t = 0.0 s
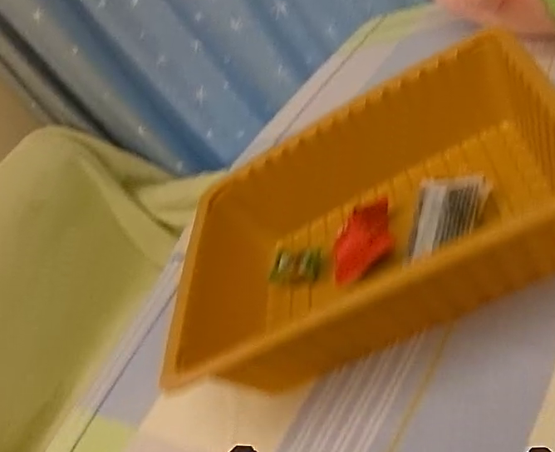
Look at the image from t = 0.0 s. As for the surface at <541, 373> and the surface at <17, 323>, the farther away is the surface at <17, 323>.
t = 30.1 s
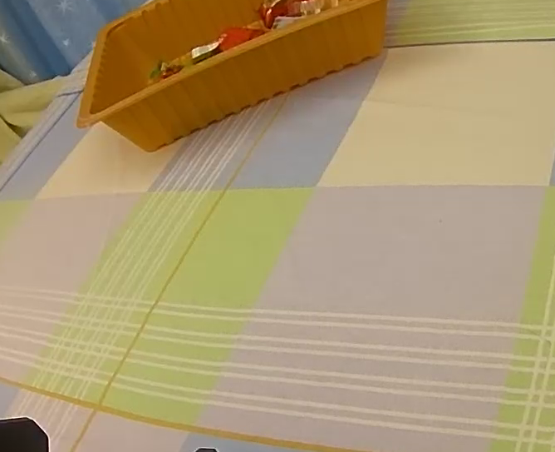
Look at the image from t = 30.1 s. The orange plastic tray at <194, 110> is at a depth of 0.50 m.
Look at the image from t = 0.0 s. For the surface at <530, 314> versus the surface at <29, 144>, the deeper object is the surface at <29, 144>.
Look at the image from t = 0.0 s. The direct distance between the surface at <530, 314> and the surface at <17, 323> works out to 1.23 m.
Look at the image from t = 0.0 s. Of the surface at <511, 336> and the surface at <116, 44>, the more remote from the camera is the surface at <116, 44>.
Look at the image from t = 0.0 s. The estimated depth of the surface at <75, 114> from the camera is 1.49 m.
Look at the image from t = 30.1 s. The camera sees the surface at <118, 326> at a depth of 0.39 m.
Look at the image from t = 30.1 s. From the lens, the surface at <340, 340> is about 0.31 m away.
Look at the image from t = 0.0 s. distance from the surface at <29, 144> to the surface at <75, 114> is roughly 0.14 m
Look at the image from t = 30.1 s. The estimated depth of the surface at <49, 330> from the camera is 0.41 m.
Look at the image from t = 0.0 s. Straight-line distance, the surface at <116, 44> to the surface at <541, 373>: 1.27 m.
